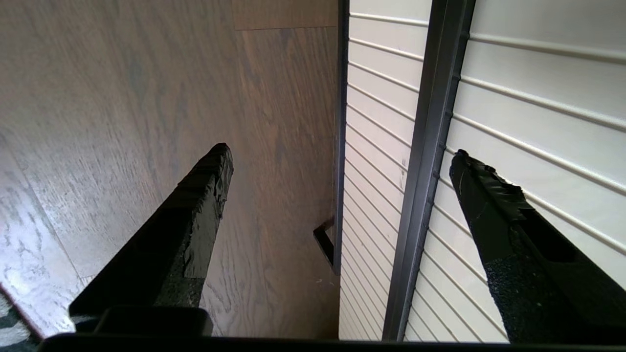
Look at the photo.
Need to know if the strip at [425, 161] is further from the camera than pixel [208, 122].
no
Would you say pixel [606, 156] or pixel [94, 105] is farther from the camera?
pixel [94, 105]
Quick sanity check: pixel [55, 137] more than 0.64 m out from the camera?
no
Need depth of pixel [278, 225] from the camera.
0.531 m
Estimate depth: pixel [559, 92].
0.115 m
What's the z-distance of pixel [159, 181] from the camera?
0.421 m
